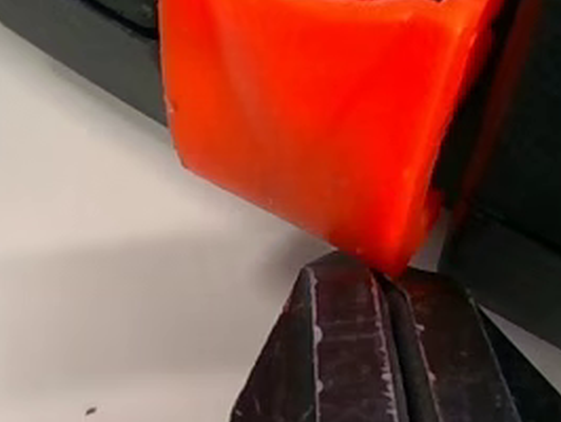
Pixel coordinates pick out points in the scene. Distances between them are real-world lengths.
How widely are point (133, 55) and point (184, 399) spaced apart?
0.139 feet

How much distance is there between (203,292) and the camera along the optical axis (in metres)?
0.11

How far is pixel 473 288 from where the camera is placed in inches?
3.60

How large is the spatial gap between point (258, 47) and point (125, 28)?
31 mm

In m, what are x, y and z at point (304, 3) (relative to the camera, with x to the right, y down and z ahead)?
(0.002, -0.016, 0.065)

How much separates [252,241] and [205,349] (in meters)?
0.02

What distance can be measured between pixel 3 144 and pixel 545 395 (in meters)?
0.09

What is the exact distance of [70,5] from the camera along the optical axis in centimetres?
10.0

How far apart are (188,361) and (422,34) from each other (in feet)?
0.19

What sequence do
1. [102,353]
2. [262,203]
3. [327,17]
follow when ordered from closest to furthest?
[327,17], [262,203], [102,353]

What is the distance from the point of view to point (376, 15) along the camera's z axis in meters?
0.06

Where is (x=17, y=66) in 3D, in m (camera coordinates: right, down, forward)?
(-0.040, -0.022, 0.130)

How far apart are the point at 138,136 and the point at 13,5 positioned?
24 mm

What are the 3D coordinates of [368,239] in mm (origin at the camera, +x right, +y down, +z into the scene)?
(9, 3, 81)

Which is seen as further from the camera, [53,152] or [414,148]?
[53,152]

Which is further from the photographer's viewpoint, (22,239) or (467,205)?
(22,239)

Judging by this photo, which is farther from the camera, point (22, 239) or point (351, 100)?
point (22, 239)

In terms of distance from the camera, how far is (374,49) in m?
0.06

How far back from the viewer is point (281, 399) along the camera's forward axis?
0.224 feet

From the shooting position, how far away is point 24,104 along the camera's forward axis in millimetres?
127

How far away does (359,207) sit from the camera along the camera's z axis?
7.7 cm

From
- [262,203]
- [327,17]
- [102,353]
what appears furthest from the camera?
[102,353]

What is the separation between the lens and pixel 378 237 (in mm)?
79
